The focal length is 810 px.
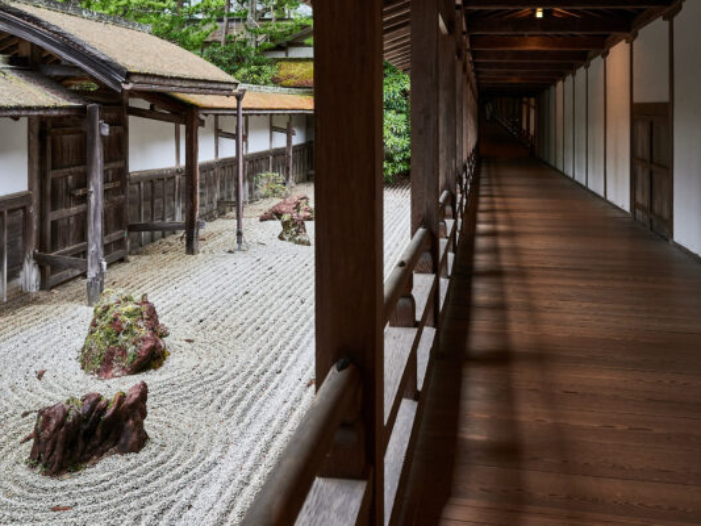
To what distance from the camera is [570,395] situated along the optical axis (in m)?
3.49

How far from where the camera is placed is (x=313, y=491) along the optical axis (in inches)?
72.2

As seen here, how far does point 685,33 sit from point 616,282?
296 cm

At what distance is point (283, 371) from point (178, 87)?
4.81 meters

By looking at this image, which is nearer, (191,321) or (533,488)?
(533,488)

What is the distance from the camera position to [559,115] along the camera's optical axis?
1924 cm

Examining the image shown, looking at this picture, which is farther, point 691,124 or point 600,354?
point 691,124

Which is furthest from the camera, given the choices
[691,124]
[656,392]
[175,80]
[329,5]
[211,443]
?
[175,80]

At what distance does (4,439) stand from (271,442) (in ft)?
5.22

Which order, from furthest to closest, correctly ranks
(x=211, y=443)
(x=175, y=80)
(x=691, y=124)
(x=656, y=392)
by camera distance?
1. (x=175, y=80)
2. (x=691, y=124)
3. (x=211, y=443)
4. (x=656, y=392)

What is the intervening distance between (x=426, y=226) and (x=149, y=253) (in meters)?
7.93

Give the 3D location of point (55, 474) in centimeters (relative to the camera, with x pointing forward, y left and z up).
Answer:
(438, 160, -115)

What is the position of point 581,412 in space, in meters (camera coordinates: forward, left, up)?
(3.28, -0.94, -0.60)

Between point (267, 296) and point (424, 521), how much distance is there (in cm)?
646

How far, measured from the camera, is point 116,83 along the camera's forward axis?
8.23m

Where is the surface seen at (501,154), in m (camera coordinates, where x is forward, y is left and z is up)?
(27.86, -5.20, 3.73)

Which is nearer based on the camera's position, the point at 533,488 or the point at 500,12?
the point at 533,488

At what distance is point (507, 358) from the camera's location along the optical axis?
403cm

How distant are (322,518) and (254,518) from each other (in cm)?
54

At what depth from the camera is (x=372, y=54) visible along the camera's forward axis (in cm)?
164

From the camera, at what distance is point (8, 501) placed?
13.3ft

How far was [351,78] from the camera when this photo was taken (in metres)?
1.66

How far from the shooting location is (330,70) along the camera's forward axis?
1.66 metres
